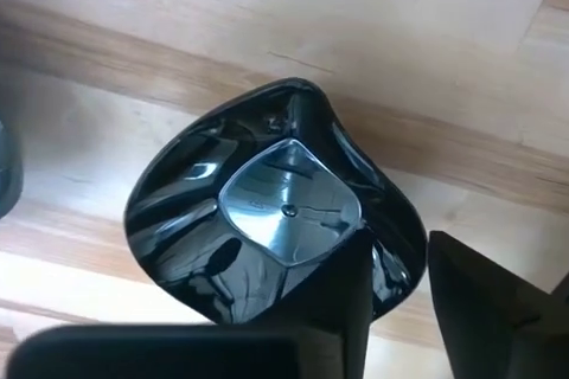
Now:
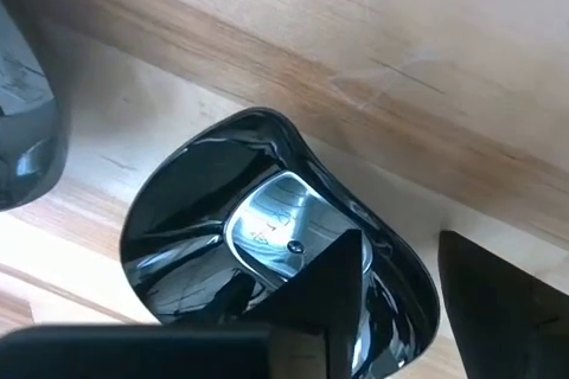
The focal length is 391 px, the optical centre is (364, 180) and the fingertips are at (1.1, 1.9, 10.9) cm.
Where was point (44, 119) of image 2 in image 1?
out of view
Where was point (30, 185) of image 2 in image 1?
out of view
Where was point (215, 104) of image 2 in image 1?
[149, 112]
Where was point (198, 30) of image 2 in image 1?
[121, 49]
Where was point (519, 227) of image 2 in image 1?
[426, 176]
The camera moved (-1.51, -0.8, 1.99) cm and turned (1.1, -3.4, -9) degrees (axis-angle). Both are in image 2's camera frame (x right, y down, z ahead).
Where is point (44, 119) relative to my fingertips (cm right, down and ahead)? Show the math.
Same point in image 1: out of view, so can't triangulate
Depth ~ 9.5 cm
Right of the camera = (x - centre x) * depth / focal length = (44 - 364) * 9.5 / 391 = -7.8 cm
Down from the camera = (y - centre y) * depth / focal length = (119 - 180) * 9.5 / 391 = -1.5 cm
From the fingertips = (right, down, depth) - fingertips = (-7.8, -1.5, 9.5) - (1.1, 1.9, 10.9) = (-8.9, -3.4, -1.4) cm
Between the fingers? no
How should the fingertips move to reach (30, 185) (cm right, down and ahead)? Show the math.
Same point in image 1: out of view, so can't triangulate
Depth ~ 10.4 cm
Right of the camera = (x - centre x) * depth / focal length = (30 - 364) * 10.4 / 391 = -8.9 cm
Down from the camera = (y - centre y) * depth / focal length = (185 - 180) * 10.4 / 391 = 0.1 cm
From the fingertips = (right, down, depth) - fingertips = (-8.9, 0.1, 10.4) - (1.1, 1.9, 10.9) = (-10.0, -1.8, -0.5) cm
Between the fingers? no
